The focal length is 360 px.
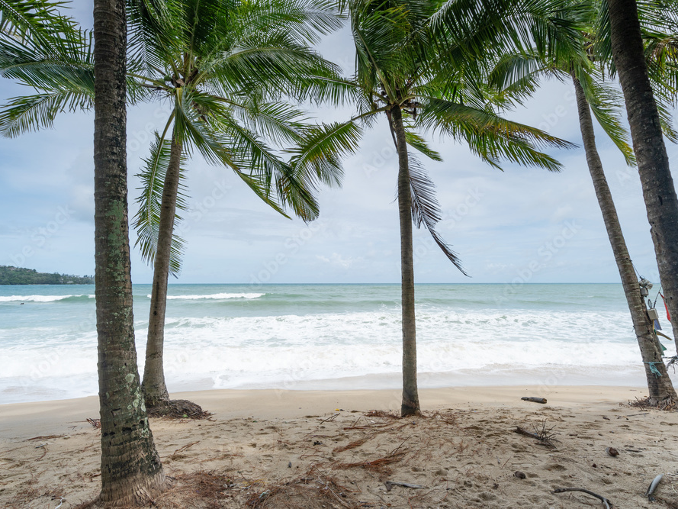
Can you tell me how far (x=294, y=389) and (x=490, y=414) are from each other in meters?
4.36

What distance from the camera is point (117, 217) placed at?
2579 mm

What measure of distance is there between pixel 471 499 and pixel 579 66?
15.8 feet

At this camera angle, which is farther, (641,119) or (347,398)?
(347,398)

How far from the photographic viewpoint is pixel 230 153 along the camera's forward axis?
5.01 metres

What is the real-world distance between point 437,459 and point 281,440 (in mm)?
1834

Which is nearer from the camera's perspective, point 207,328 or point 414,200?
point 414,200

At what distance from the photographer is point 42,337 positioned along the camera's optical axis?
14.4 metres

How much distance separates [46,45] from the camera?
4.22 meters

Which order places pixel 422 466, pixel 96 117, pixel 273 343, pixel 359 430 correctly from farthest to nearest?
pixel 273 343 > pixel 359 430 > pixel 422 466 > pixel 96 117

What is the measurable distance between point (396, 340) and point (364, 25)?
37.4 ft

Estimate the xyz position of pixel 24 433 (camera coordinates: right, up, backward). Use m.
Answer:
(-4.32, -2.46, -5.17)

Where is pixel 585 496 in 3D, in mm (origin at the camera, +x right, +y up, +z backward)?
(1874, -1836, -2659)

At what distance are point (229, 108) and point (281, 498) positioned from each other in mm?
5699

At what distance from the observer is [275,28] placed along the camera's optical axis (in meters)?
5.45

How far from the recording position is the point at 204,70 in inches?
192

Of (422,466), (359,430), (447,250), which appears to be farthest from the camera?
(447,250)

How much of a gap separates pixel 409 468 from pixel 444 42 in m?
4.49

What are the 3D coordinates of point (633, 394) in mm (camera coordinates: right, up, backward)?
(5843, -2769, -6901)

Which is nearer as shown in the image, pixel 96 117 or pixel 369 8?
pixel 96 117

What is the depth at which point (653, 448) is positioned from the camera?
11.5 ft

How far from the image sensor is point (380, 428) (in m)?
4.52

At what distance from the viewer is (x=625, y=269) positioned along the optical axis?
5.31 m
